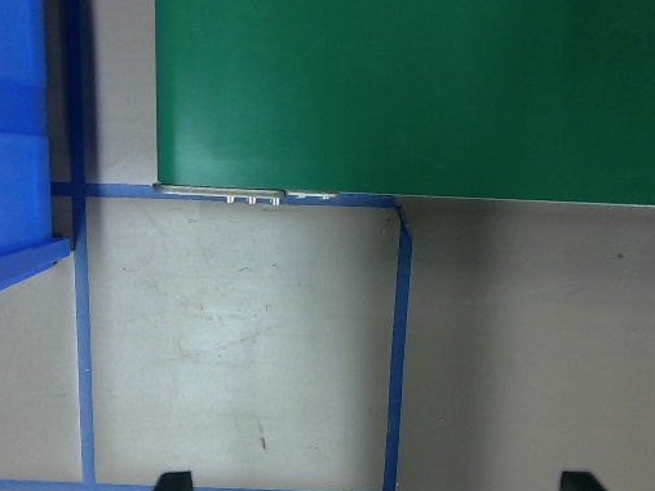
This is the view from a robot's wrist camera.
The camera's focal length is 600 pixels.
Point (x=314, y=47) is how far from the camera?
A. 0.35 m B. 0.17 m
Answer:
A
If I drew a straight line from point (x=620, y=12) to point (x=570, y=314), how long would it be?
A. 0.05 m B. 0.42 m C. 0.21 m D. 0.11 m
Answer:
C
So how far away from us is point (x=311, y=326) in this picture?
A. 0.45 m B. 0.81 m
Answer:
A
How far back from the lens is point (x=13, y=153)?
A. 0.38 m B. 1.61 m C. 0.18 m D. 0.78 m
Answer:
A
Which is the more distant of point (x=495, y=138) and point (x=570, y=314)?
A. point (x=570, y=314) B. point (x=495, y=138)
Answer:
A
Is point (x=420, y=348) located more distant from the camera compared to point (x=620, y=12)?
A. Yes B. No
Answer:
A
